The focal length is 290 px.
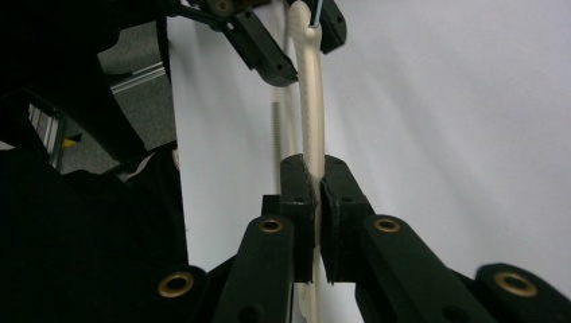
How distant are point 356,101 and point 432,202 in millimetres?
97

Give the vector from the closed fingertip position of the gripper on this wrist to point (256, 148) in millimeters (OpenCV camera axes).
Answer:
(-31, -16, 119)

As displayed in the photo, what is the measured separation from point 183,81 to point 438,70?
22.9cm

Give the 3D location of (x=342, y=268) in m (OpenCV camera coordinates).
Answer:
(0.016, 0.031, 0.083)

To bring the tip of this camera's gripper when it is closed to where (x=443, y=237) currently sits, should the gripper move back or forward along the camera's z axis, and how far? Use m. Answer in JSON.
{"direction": "forward", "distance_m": 0.061}

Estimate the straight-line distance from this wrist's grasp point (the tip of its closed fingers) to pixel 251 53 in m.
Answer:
0.074

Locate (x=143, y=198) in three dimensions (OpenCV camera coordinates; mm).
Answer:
(-165, 44, 340)

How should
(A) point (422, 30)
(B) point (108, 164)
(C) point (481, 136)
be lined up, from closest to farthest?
(C) point (481, 136) → (A) point (422, 30) → (B) point (108, 164)

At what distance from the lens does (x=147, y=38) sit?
1.396 meters

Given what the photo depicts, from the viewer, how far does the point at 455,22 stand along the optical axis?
0.253 metres

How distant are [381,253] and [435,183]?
14.7 cm

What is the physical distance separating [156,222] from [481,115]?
0.315 meters

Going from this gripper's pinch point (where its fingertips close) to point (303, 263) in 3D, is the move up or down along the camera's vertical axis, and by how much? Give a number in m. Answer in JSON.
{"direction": "down", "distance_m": 0.022}

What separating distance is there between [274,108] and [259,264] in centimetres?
19.8

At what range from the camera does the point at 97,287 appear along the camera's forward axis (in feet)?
0.759

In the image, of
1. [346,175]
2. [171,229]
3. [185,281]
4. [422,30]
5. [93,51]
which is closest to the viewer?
[185,281]

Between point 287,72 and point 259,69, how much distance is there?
1.7 centimetres

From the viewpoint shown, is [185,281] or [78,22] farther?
[78,22]

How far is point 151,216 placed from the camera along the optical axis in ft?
1.059

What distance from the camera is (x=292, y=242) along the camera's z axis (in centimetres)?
7.0

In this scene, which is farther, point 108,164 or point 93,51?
point 108,164

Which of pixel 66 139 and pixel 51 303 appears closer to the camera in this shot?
pixel 51 303

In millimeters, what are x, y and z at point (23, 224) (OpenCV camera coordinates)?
(-221, 53, 246)

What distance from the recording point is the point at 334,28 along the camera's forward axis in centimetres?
14.7

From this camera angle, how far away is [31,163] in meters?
0.298

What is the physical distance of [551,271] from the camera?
0.155m

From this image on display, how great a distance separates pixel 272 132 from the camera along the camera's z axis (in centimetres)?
23.6
